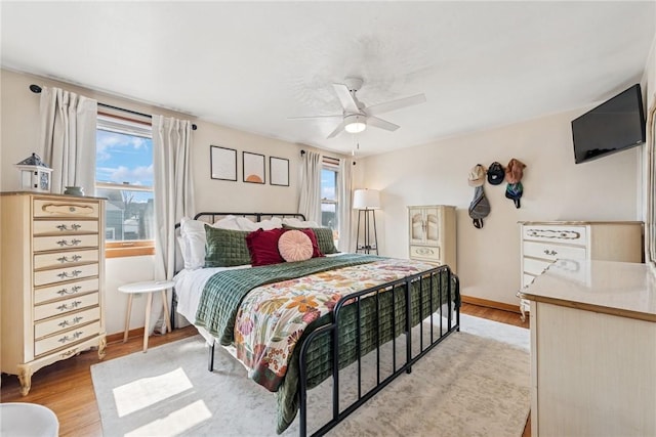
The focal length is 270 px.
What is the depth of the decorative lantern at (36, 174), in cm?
201.2
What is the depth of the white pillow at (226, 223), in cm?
315.4
